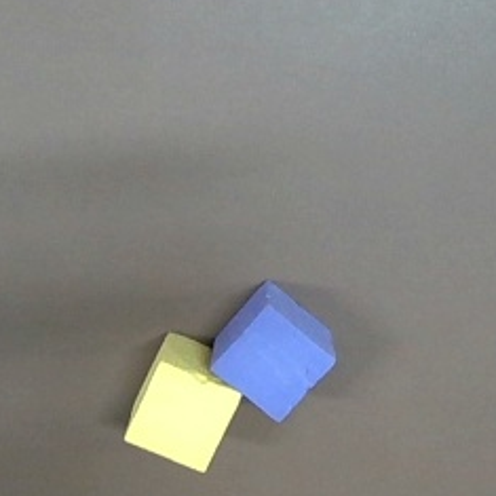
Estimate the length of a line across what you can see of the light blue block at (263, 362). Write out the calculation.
Actual size ≈ 6.7 cm
Edge pixels: (241, 390), (306, 313)
Size in pixels = √((306 − 241)² + (390 − 313)²) = 101 px
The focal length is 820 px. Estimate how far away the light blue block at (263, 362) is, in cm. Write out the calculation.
Distance from the camera = focal length × actual size / size in pixels = 820 × 6.7 / 101 = 54.4 cm
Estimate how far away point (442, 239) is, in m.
0.565
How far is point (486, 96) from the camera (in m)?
0.543
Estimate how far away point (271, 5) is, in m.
0.532
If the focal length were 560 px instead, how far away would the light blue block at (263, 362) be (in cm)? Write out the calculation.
Distance from the camera = focal length × actual size / size in pixels = 560 × 6.7 / 101 = 37.1 cm
